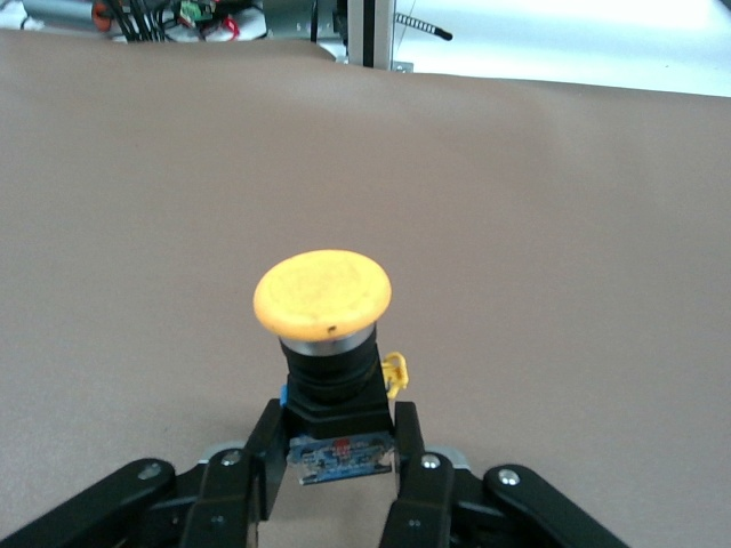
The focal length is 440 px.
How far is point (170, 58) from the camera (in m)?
0.448
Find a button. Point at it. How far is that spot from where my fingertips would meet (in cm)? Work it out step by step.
Where the fingertips would meet: pixel (341, 446), depth ≈ 16.4 cm
Button: pixel (326, 325), depth ≈ 11.4 cm
Ahead = object depth - fingertip depth = 11.4 - 16.4 = -5.0 cm
Right of the fingertips ≈ -0.1 cm
Down from the fingertips ≈ -5.0 cm
Total distance = √(ahead² + right² + down²) = √((-5.0)² + (-0.1)² + (-5.0)²) = 7.1 cm
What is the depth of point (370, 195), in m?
0.321
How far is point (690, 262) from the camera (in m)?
0.285
